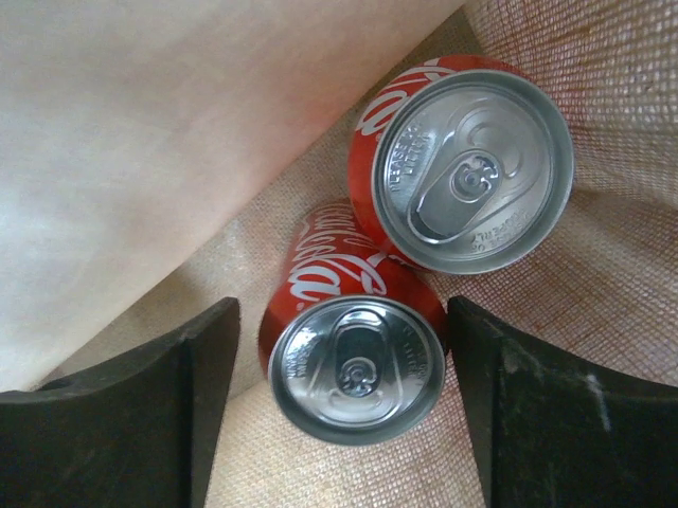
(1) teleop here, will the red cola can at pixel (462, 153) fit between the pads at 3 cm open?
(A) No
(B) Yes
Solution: A
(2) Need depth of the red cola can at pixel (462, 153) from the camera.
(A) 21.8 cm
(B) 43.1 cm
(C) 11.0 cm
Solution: C
